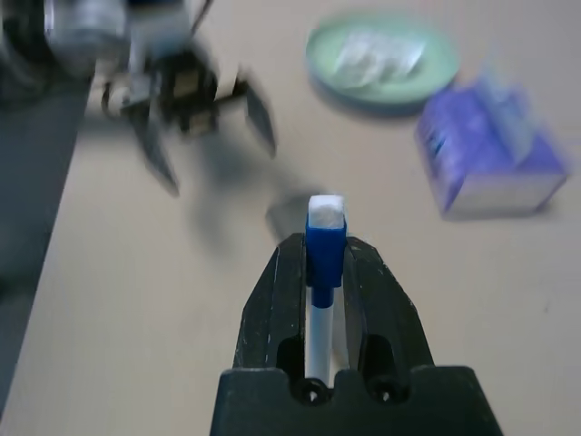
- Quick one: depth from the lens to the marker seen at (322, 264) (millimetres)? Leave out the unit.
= 119
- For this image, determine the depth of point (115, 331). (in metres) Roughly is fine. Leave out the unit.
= 0.28
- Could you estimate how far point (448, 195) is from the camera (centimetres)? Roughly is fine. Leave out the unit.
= 34
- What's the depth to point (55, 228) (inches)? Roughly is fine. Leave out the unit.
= 13
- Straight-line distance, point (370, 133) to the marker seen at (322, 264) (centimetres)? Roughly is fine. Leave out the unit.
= 33
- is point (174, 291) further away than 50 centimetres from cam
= No
